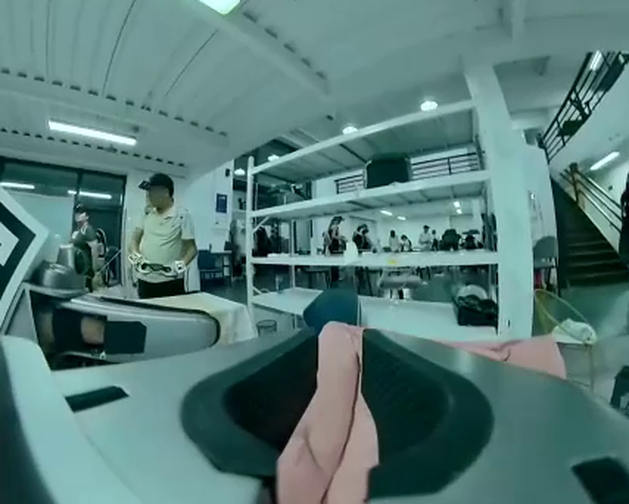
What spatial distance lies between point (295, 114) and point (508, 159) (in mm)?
2283

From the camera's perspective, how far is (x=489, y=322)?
94.1 cm

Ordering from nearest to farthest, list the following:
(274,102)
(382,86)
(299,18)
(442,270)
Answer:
1. (299,18)
2. (382,86)
3. (274,102)
4. (442,270)

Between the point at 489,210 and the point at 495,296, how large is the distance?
57.4 centimetres

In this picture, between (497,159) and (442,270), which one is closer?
(497,159)

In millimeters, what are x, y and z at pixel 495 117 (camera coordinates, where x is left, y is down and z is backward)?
(-1146, -844, -979)

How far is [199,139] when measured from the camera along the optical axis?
287.1 cm

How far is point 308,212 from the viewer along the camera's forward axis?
6.217 ft

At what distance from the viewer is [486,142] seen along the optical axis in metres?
0.867

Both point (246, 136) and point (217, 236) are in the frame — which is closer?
point (246, 136)

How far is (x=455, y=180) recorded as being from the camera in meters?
0.965

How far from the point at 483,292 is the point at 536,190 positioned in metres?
2.048

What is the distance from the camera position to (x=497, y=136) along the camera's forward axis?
978 mm

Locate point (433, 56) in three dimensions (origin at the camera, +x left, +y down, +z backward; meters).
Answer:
(-0.978, -1.650, -1.290)

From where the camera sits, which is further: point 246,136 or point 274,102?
point 246,136

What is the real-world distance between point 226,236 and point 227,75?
3.090 metres

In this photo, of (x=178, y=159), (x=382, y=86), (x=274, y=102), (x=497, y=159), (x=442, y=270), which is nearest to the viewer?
(x=497, y=159)

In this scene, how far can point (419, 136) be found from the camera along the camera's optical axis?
1.250 meters

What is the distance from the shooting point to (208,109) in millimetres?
2379

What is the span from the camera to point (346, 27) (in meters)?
1.229

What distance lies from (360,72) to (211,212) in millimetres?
3673

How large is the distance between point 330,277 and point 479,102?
11.092 feet

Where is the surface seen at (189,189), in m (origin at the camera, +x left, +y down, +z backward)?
(2.512, -1.177, -4.087)
